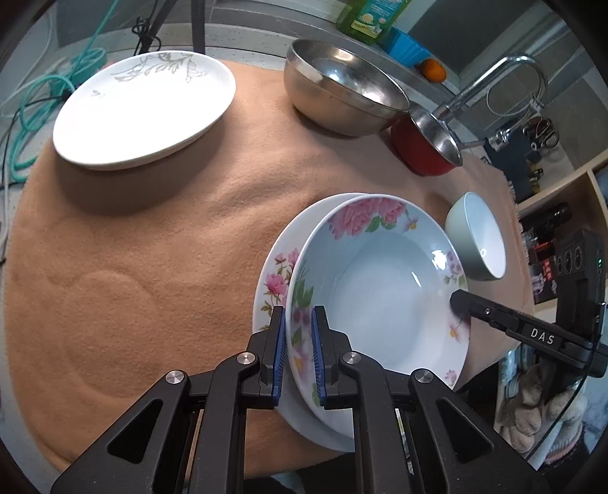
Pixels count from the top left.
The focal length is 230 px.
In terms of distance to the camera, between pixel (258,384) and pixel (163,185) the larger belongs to pixel (163,185).
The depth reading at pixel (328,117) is 18.9 centimetres.
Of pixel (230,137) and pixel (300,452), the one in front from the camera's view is pixel (300,452).
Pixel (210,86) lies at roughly 17.5 centimetres from the camera.
